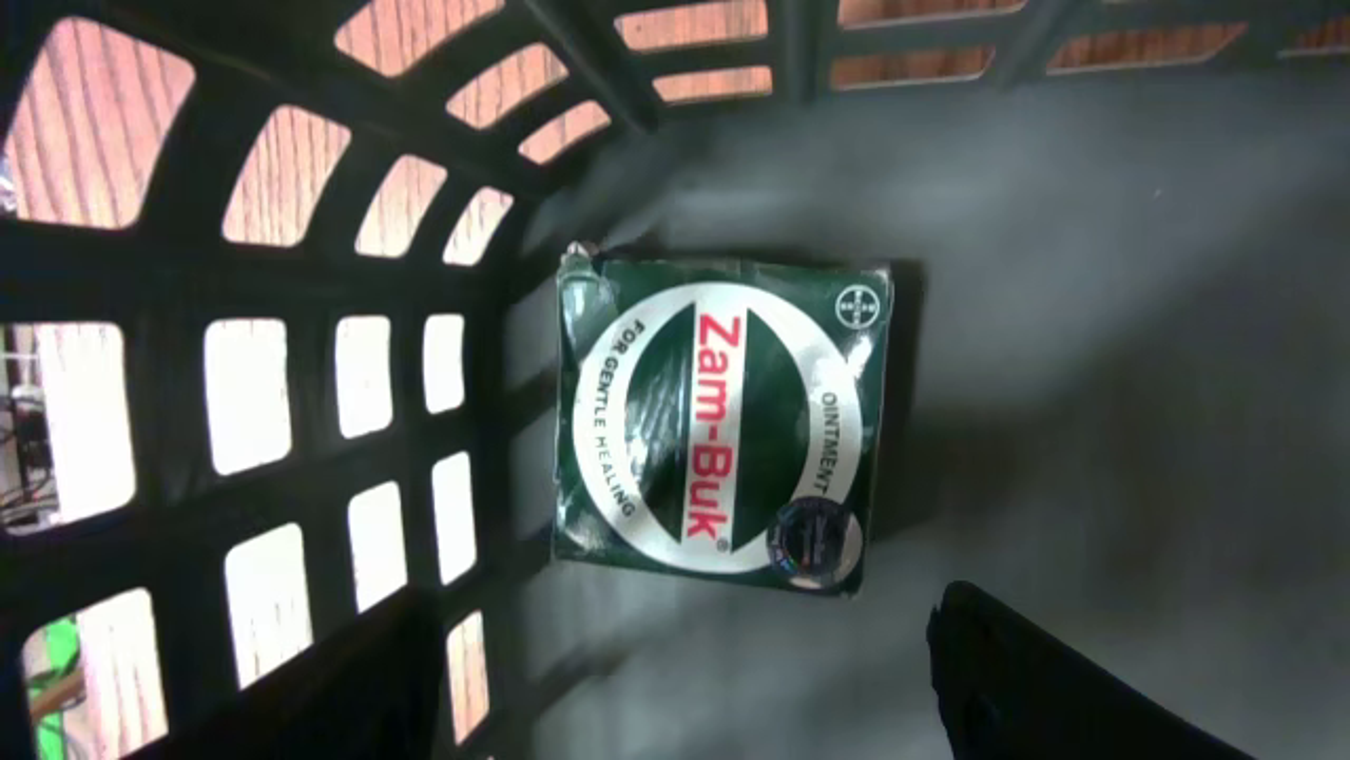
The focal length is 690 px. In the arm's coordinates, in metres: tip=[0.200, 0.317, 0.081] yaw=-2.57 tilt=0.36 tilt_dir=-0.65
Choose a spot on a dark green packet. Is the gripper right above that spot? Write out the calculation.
Dark green packet: at (724, 372)
Going straight down, the gripper lands at: (700, 537)
Error right in the image ≈ 0.005 m
Error up in the image ≈ 0.031 m
Image right, in the arm's axes = (cos(yaw), sin(yaw)) = (cos(-2.57), sin(-2.57)) = (-0.841, -0.541)
Image up, in the arm's axes = (-sin(yaw), cos(yaw)) = (0.541, -0.841)
Move = error right × image right + error up × image up = 0.005 × (-0.841, -0.541) + 0.031 × (0.541, -0.841) = (0.013, -0.029) m
New position = tip + move = (0.200, 0.317) + (0.013, -0.029) = (0.213, 0.288) m
Length of the move = √(0.013² + (-0.029)²) = 0.032 m
Lined up (within 0.02 m)? 0.032 ≥ 0.02, so no
